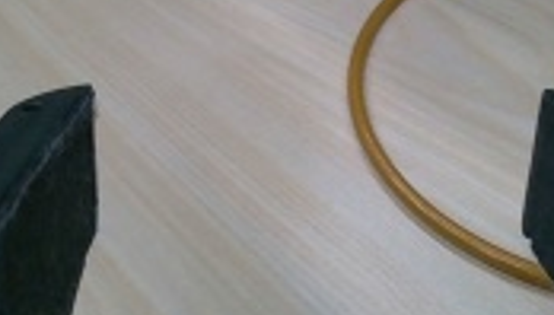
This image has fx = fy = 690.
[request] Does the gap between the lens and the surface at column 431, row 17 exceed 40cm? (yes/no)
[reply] No
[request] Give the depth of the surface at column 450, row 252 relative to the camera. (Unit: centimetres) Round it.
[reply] Around 20cm
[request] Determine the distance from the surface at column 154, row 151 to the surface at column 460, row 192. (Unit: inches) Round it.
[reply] Around 4in
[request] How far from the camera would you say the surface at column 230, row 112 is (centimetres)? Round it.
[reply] Around 24cm
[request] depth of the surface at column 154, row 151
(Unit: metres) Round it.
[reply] Around 0.24m
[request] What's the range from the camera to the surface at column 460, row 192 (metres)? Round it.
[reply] Around 0.22m
